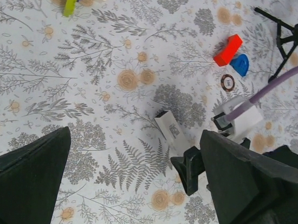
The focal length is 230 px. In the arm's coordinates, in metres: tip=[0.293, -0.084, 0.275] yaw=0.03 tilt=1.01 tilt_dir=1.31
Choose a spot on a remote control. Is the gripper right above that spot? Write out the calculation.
Remote control: at (171, 131)
Where the gripper would land: (72, 128)
Gap right in the picture ≈ 0.185 m
Gap up in the picture ≈ -0.007 m
Picture right, in the arm's axes = (cos(yaw), sin(yaw)) = (cos(0.03), sin(0.03)) = (1.000, 0.030)
Picture up, in the arm's axes = (-sin(yaw), cos(yaw)) = (-0.030, 1.000)
Move = gap right × picture right + gap up × picture up = 0.185 × (1.000, 0.030) + (-0.007) × (-0.030, 1.000) = (0.185, -0.001) m
Target = tip + move = (0.293, -0.084) + (0.185, -0.001) = (0.478, -0.085) m
Length of the move = √(0.185² + (-0.001)²) = 0.185 m
Lined up (within 0.02 m)? 0.185 ≥ 0.02, so no
